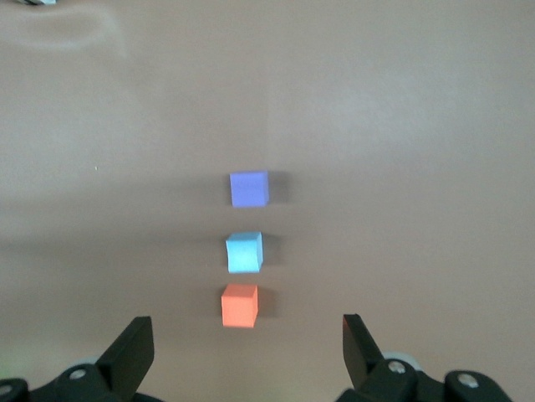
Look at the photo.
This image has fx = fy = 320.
**Question:** Please report the distance between the lens and the blue block near (244, 246). I need it in m.
**Answer:** roughly 0.606 m

**Question:** Gripper pointing at the blue block near (244, 246) with under 0.046 m of offset from its axis?
**Answer:** no

